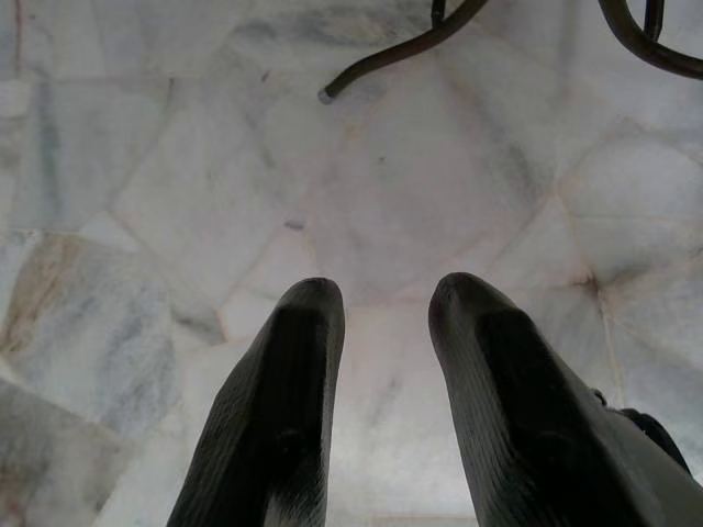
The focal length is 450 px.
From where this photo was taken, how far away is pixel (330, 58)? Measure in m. 0.792m
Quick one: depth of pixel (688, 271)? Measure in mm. 611mm
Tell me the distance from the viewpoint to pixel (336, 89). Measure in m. 0.745m
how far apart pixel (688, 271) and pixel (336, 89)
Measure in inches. 23.2in
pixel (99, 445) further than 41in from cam no
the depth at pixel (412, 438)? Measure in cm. 68.0cm
